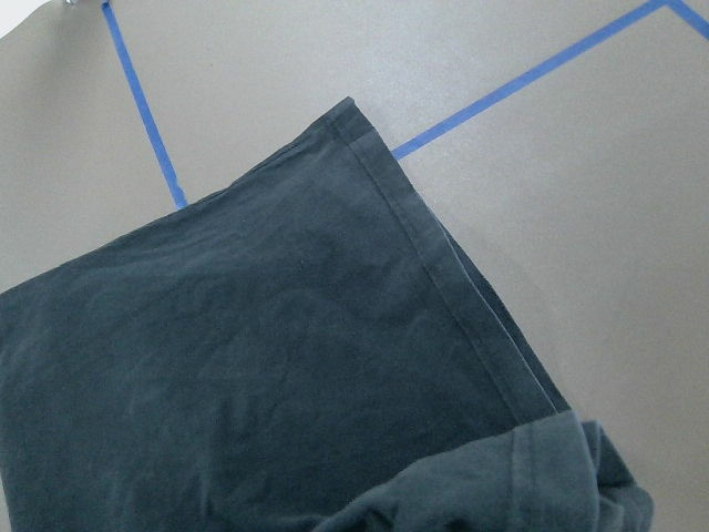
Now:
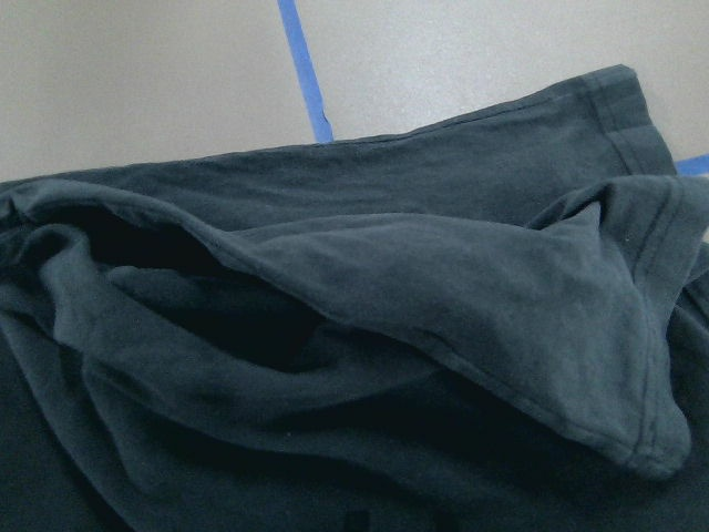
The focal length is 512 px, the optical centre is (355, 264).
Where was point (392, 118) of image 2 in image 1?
[218, 179]
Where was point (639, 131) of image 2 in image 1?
[366, 136]
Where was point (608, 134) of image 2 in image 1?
[350, 145]
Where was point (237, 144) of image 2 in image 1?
[129, 228]
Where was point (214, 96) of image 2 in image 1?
[111, 203]
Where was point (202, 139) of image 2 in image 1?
[108, 232]
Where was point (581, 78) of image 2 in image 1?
[325, 114]
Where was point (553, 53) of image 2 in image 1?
[312, 101]
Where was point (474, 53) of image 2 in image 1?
[263, 119]
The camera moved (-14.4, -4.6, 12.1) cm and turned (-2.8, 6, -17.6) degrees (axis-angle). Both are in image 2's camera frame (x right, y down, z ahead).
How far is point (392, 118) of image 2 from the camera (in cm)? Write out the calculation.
Match in image 1: (218, 179)
Lens distortion: small
Without the rotation = (218, 179) rotated by (2.8, -6, 17.6) degrees = (196, 103)
Shift in x = 196 - 392 = -196 px
Pixels from centre = 196 - 355 = -159 px
Depth = (focal length * move right - pixels from centre * move ahead) / shift = (512 * (-14.4) - (-159) * 12.1) / (-196) = (-7372.8 - (-1923.9)) / (-196) = -5448.9 / (-196) = 27.8 cm
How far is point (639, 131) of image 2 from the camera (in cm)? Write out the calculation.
Match in image 1: (366, 136)
Lens distortion: small
Without the rotation = (366, 136) rotated by (2.8, -6, 17.6) degrees = (356, 111)
Shift in x = 356 - 639 = -283 px
Pixels from centre = 356 - 355 = 1 px
Depth = (focal length * move right - pixels from centre * move ahead) / shift = (512 * (-14.4) - 1 * 12.1) / (-283) = (-7372.8 - 12.1) / (-283) = -7384.9 / (-283) = 26.1 cm
